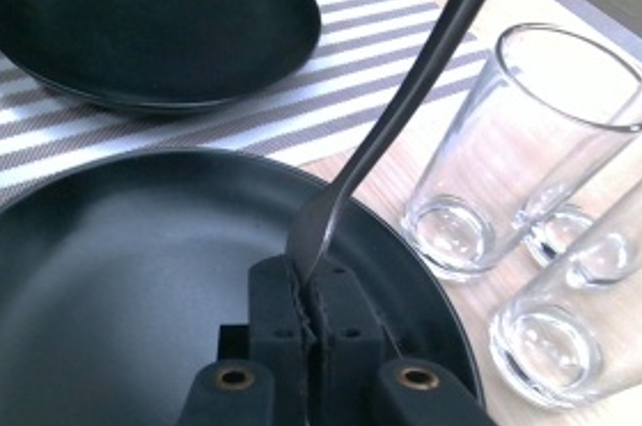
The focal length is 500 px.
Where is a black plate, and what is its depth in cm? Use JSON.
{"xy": [163, 53], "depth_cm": 31.5}
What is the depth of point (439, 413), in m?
0.063
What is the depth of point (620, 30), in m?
1.411
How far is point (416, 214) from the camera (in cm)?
24.9
